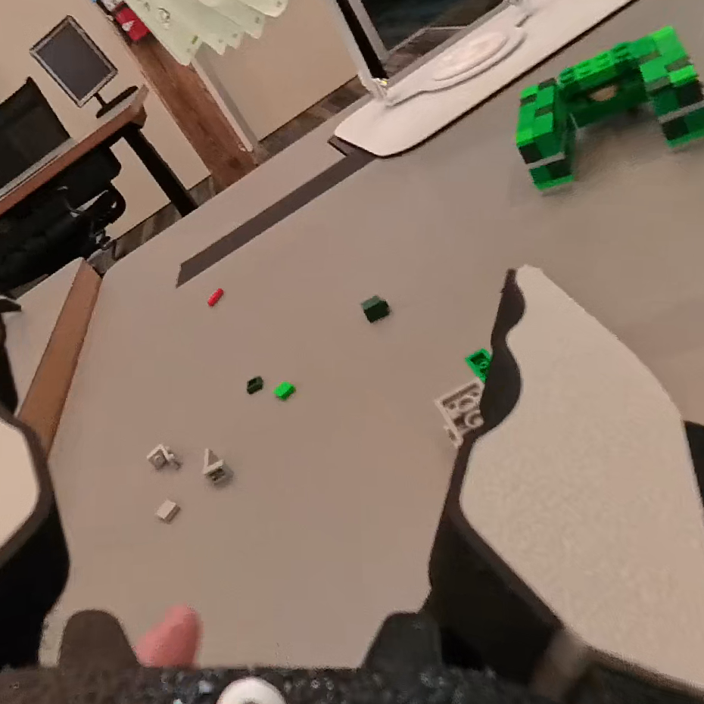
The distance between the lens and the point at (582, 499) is 8 cm.
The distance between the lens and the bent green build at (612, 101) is 32 cm.
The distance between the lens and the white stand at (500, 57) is 47 cm.
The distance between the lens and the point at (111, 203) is 239 cm.
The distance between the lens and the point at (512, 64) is 45 cm.
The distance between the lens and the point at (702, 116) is 27 cm.
